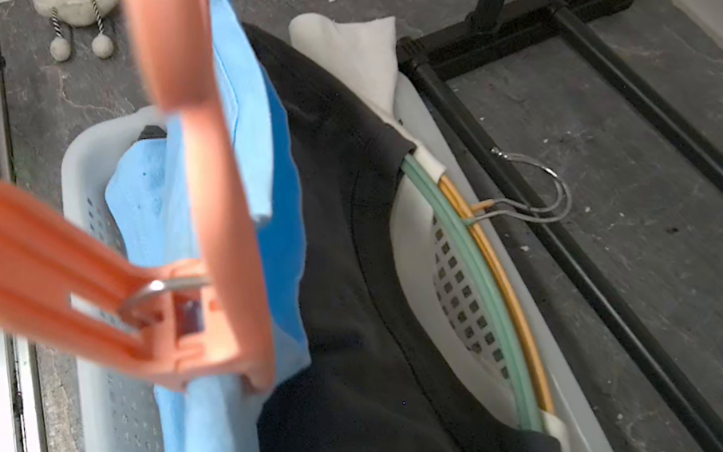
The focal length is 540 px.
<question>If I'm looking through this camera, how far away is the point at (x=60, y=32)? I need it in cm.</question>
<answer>The point at (x=60, y=32) sits about 52.3 centimetres away.</answer>
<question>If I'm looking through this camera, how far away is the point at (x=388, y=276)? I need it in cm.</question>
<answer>The point at (x=388, y=276) sits about 33.7 centimetres away.</answer>
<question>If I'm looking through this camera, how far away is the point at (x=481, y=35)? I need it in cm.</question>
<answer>The point at (x=481, y=35) sits about 56.8 centimetres away.</answer>
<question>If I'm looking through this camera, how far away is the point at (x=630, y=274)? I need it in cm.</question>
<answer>The point at (x=630, y=274) sits about 49.3 centimetres away.</answer>
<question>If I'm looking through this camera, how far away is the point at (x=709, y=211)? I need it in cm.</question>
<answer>The point at (x=709, y=211) sits about 53.5 centimetres away.</answer>
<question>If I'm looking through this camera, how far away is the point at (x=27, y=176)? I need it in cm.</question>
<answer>The point at (x=27, y=176) sits about 45.1 centimetres away.</answer>
